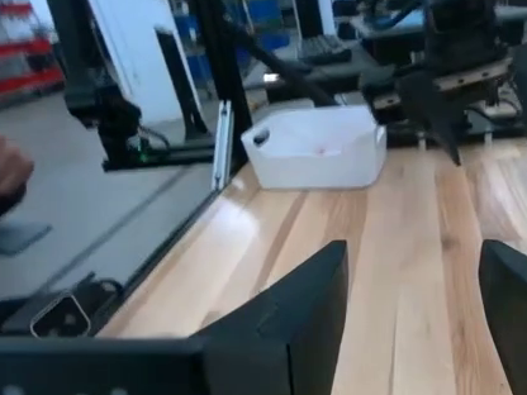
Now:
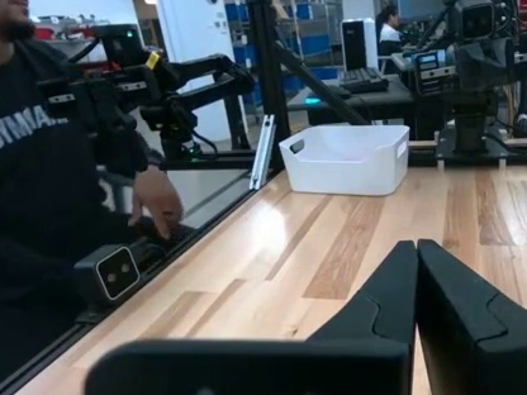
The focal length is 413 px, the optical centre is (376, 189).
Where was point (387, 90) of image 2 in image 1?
[350, 60]
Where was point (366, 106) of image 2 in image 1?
[330, 80]
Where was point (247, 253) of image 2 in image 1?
[221, 273]
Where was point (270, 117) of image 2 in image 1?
[226, 103]
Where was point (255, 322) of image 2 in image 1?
hidden
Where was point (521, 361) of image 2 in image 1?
on the gripper
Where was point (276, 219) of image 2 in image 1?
[248, 227]
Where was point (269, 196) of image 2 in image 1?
[235, 198]
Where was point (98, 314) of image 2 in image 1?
hidden
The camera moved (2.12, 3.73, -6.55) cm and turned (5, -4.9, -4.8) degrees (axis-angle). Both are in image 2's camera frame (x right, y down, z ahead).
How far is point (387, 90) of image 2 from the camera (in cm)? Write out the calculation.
Match in image 1: (350, 60)
Lens distortion: small
Corrected for the turn = (350, 60) rotated by (-5, 4.9, 4.8) degrees = (395, 98)
Parallax in x = 395 - 387 = 8 px, too small to triangulate
Depth by eye ~ 123.1 cm
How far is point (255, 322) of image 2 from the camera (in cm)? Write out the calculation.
Match in image 1: hidden, so can't triangulate
Depth by eye ~ 37.8 cm
